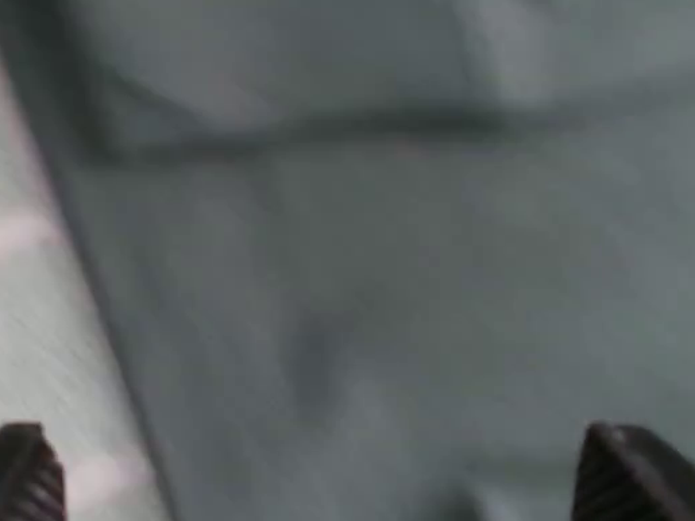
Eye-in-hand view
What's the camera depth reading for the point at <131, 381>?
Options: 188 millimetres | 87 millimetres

188 millimetres

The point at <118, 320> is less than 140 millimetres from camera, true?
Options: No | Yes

No

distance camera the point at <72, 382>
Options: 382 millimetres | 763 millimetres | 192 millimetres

192 millimetres

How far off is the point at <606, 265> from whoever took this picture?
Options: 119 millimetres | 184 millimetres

184 millimetres

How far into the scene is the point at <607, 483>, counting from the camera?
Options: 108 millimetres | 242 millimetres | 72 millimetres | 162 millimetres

108 millimetres

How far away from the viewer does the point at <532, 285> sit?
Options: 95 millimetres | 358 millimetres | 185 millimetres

185 millimetres

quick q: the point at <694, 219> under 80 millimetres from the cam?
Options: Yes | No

No

